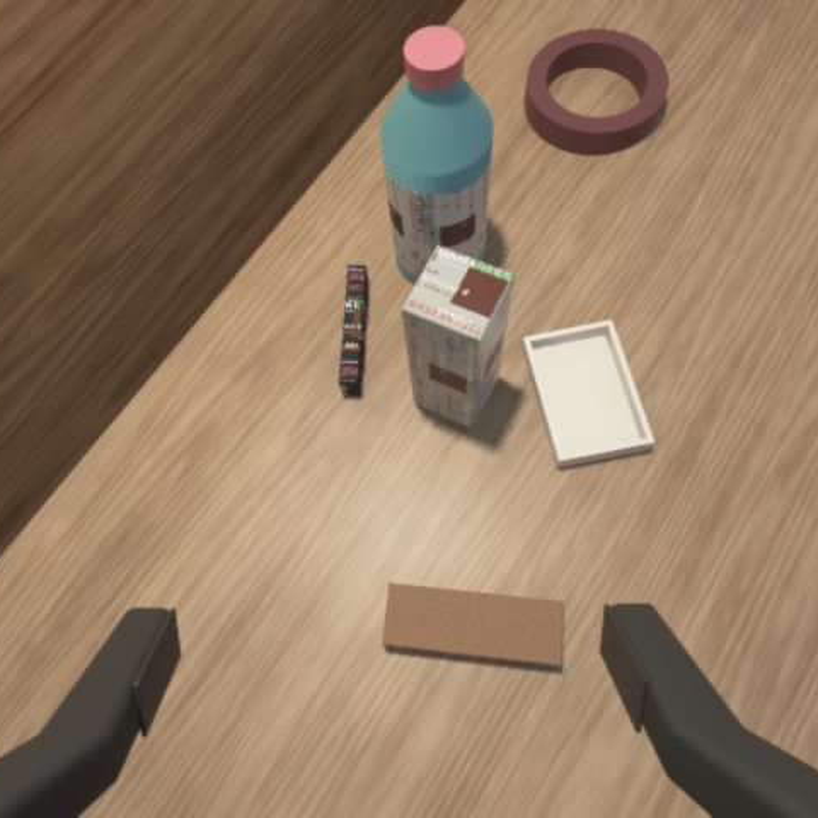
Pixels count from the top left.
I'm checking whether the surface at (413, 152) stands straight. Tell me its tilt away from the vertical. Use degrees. roughly 29°
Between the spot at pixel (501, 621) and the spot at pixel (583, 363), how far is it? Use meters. roughly 0.18 metres
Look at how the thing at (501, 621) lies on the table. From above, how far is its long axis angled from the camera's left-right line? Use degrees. roughly 6°
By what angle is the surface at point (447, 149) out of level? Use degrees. roughly 61°
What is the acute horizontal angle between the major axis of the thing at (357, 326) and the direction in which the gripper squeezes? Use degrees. roughly 87°
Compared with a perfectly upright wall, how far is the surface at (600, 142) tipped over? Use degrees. roughly 0°
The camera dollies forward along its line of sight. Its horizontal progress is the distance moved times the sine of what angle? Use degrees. roughly 22°
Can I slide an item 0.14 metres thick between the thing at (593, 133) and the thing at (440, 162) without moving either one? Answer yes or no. no
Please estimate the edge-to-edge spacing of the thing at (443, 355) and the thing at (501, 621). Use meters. roughly 0.11 metres
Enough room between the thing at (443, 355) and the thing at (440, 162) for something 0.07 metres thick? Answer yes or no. no
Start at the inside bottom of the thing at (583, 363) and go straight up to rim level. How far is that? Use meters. roughly 0.01 metres
